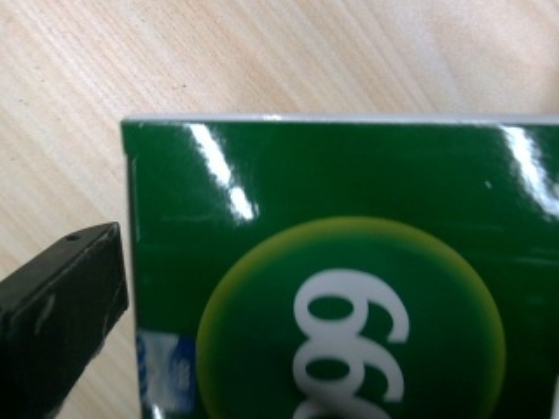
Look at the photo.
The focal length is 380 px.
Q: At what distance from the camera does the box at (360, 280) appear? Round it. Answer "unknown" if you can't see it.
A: Its depth is about 7 cm.
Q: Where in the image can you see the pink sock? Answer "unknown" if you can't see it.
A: unknown
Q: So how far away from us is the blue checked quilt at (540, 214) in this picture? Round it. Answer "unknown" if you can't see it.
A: unknown
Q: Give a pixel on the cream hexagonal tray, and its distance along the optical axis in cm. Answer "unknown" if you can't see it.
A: unknown
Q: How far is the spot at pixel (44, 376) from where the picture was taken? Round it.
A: 6 cm from the camera.
